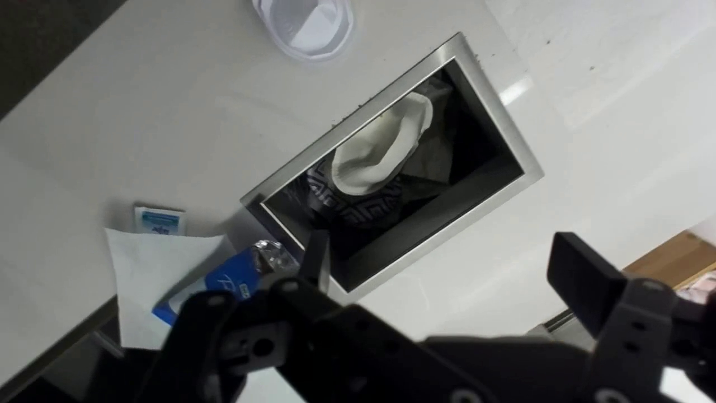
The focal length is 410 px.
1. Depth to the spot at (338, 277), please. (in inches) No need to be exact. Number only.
20
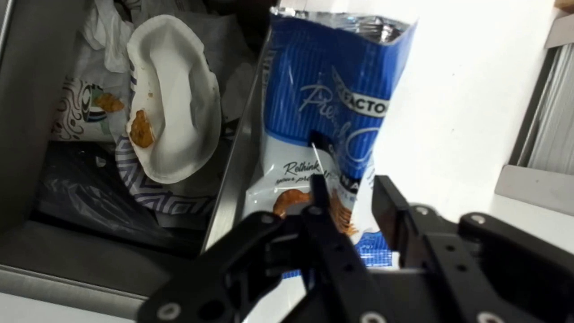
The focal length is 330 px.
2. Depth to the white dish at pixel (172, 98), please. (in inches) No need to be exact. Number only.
13
